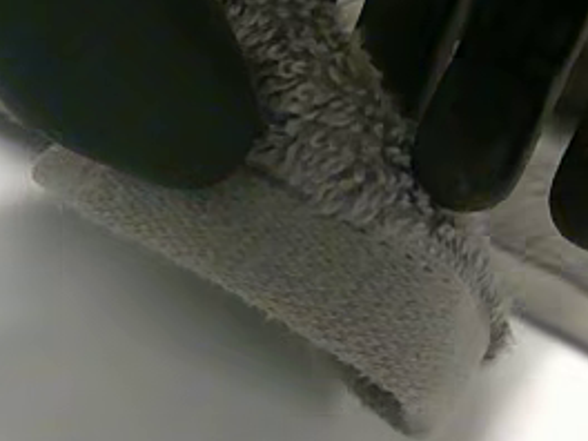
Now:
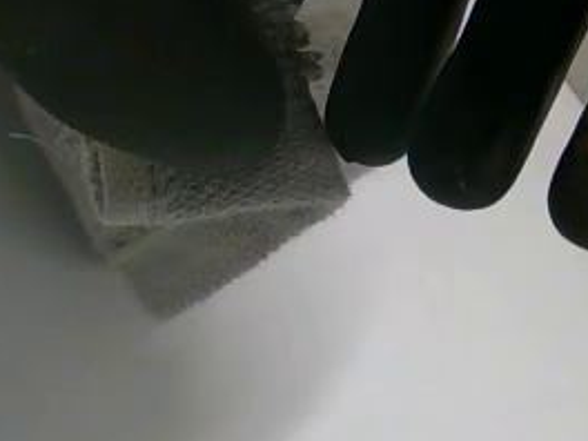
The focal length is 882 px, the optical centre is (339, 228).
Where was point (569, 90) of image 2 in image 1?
out of view
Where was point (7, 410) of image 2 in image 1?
out of view
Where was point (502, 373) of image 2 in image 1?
out of view
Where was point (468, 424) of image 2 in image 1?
out of view
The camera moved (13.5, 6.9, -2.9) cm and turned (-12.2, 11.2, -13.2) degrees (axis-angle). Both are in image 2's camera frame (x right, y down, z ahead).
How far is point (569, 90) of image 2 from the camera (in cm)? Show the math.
In image 1: out of view, so can't triangulate
Depth by eye ≈ 66.2 cm
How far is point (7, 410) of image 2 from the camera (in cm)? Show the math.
In image 1: out of view, so can't triangulate
Depth by eye ≈ 19.6 cm
